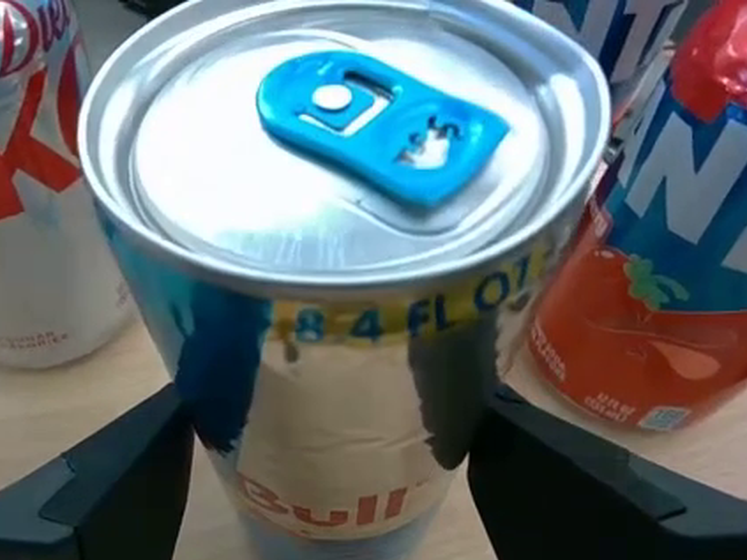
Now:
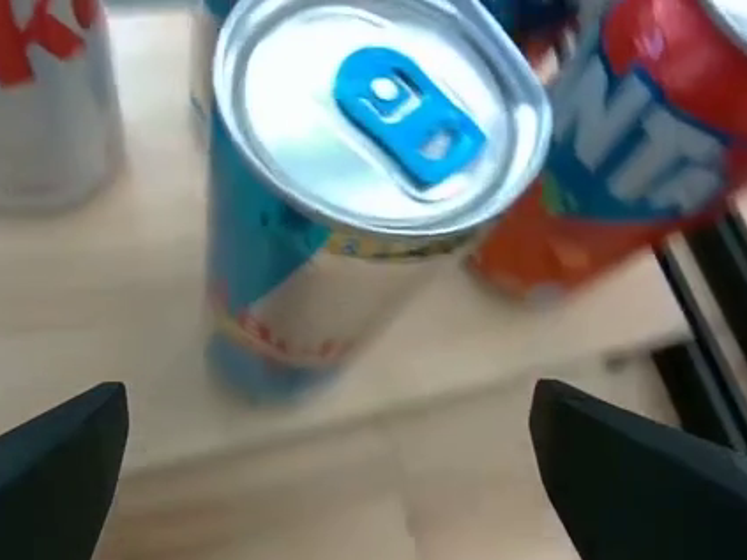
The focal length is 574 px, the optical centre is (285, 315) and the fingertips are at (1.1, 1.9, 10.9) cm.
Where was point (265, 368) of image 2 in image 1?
[308, 553]
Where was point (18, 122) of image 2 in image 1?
[13, 262]
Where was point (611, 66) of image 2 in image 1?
[694, 115]
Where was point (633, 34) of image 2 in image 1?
[714, 72]
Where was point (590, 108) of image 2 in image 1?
[676, 171]
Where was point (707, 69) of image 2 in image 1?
out of view
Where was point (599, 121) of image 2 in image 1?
[693, 182]
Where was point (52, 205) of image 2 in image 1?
[62, 357]
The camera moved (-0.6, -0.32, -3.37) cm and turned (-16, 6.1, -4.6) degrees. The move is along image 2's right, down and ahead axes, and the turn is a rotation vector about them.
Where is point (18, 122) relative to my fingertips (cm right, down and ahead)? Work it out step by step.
In image 1: (13, 262)
Lens distortion: small
Without the rotation = (13, 262) rotated by (16, -6.1, 4.6) degrees = (-79, 54)
Shift in x = -79 − 18 = -97 px
Pixels from centre = -79 − 285 = -364 px
Depth = (focal length × move right − pixels from centre × move ahead) ÷ shift = (574 × (-0.6) − (-364) × (-3.37)) ÷ (-97) = (-344.4 − 1226.68) ÷ (-97) = -1571.08 ÷ (-97) = 16.2 cm
Right of the camera = (x − centre x) × depth ÷ focal length = (18 − 285) × 16.2 ÷ 574 = -7.5 cm
Down from the camera = (y − centre y) × depth ÷ focal length = (122 − 315) × 16.2 ÷ 574 = -5.4 cm
From the fingertips = (right, down, depth) − fingertips = (-7.5, -5.4, 16.2) − (1.1, 1.9, 10.9) = (-8.6, -7.3, 5.3) cm
Between the fingers? no
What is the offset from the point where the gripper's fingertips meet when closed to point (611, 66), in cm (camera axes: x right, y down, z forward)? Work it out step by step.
In image 1: (694, 115)
Lens distortion: small
Without the rotation = (694, 115) rotated by (16, -6.1, 4.6) degrees = (677, -30)
Shift in y = -30 − 66 = -96 px
Pixels from centre = -30 − 315 = -345 px
Depth = (focal length × move down − pixels from centre × move ahead) ÷ shift = (574 × (-0.32) − (-345) × (-3.37)) ÷ (-96) = (-183.68 − 1162.65) ÷ (-96) = -1346.33 ÷ (-96) = 14.0 cm
Right of the camera ≈ 8.1 cm
Down from the camera ≈ -6.1 cm
From the fingertips = (right, down, depth) − fingertips = (8.1, -6.1, 14.0) − (1.1, 1.9, 10.9) = (7.0, -8.0, 3.1) cm
Between the fingers? no
